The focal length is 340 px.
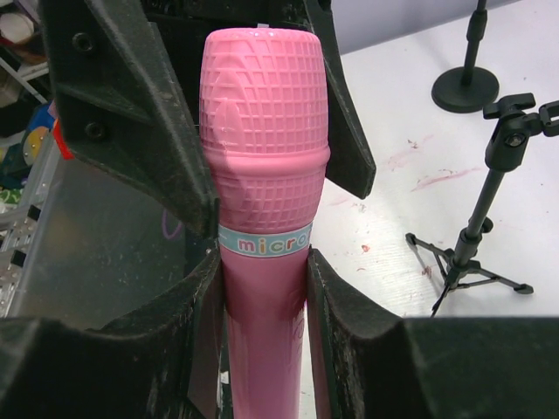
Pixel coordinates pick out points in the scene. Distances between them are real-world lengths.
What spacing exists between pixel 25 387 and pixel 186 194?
62 mm

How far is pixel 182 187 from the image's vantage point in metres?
0.092

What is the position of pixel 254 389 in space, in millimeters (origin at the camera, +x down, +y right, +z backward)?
(76, -12, -145)

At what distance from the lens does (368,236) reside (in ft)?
1.753

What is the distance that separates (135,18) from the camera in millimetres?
94

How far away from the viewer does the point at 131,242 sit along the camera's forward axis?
0.662 metres

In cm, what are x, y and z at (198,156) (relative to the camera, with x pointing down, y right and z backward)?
(-1.4, -2.2, -9.1)

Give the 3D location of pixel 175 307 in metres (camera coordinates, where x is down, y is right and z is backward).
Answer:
(0.024, -0.026, -0.084)

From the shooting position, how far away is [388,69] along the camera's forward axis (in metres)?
0.715

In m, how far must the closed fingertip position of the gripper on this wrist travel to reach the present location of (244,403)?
0.067

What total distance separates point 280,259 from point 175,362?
5.6 centimetres

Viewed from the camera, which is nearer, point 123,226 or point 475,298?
point 475,298

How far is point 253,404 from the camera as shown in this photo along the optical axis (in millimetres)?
149

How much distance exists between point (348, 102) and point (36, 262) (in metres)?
0.808

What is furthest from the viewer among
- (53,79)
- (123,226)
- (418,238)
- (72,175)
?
(72,175)

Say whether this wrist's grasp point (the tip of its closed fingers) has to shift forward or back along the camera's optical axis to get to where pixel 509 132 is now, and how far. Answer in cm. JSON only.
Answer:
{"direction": "forward", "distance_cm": 5.9}

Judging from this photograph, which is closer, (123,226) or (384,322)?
(384,322)

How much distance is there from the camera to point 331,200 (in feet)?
1.926

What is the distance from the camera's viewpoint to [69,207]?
76.8 centimetres

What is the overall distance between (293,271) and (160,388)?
0.068 meters

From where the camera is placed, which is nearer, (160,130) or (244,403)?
(160,130)

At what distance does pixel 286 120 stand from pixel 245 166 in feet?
0.057

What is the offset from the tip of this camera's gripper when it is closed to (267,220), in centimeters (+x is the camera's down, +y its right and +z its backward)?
(-1.7, 0.2, 4.0)

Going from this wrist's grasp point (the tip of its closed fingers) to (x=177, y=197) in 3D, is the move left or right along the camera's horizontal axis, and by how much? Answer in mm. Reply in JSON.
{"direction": "left", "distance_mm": 23}

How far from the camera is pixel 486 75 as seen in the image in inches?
24.12

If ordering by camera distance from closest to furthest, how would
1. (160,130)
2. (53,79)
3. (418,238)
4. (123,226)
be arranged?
(160,130) < (53,79) < (418,238) < (123,226)

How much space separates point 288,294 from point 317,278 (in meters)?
0.023
